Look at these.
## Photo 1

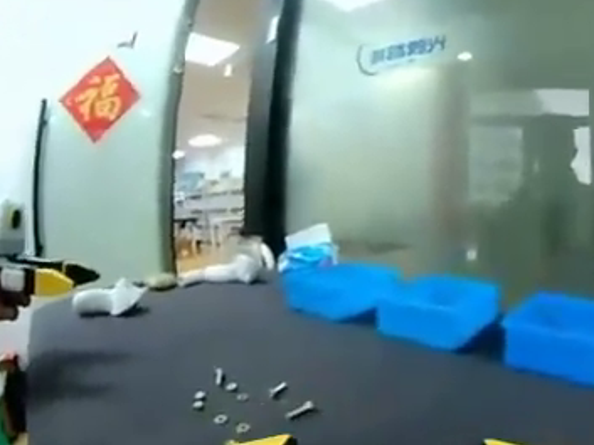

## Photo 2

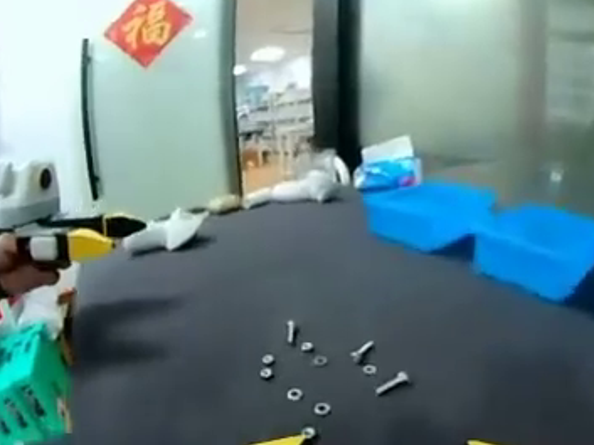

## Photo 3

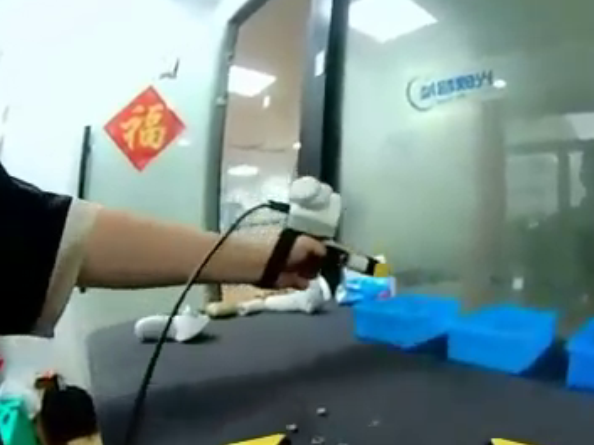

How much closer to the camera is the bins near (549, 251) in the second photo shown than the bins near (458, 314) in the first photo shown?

7.4 cm.

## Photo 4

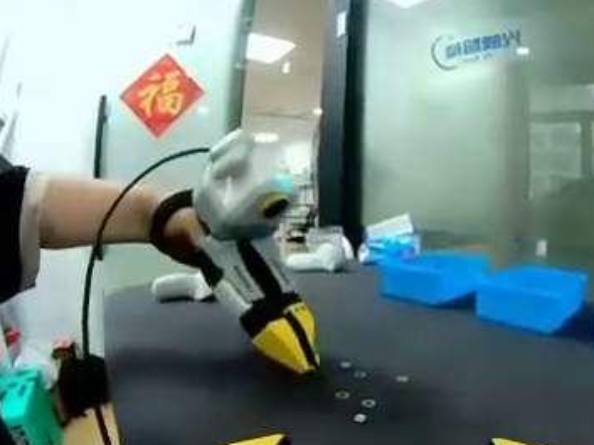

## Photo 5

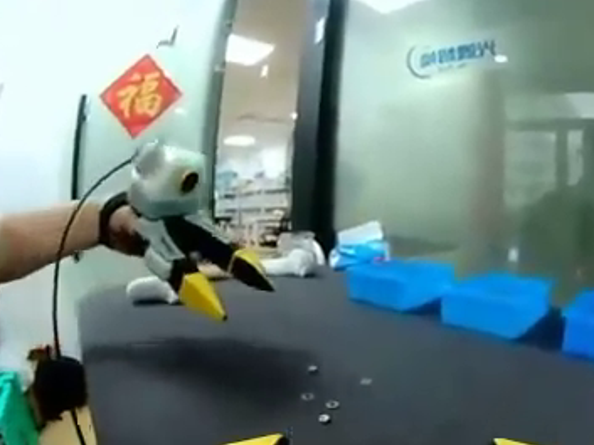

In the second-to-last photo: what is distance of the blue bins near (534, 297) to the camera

About 32.7 cm.

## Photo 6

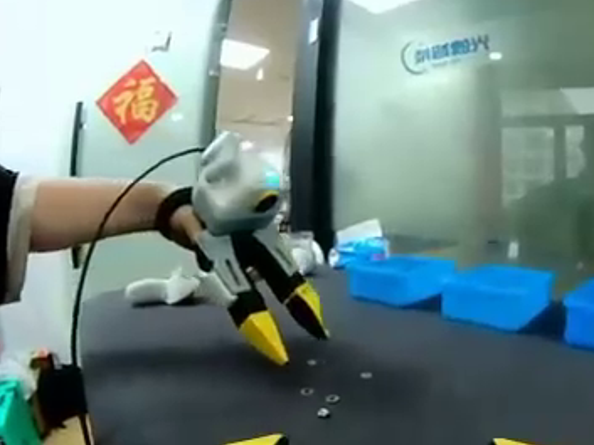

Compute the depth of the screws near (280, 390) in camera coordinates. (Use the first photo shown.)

About 28.9 cm.

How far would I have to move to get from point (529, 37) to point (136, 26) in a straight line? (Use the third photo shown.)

About 189.7 cm.

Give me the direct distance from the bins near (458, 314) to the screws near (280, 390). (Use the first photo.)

About 20.1 cm.

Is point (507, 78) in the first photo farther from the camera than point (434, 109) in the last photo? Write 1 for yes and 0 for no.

0

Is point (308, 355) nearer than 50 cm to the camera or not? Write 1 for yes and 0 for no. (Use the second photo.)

1

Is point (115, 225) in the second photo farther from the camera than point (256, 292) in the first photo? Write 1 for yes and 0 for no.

0

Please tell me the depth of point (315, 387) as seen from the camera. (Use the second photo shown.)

About 21.8 cm.

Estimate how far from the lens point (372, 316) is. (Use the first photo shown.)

About 48.8 cm.

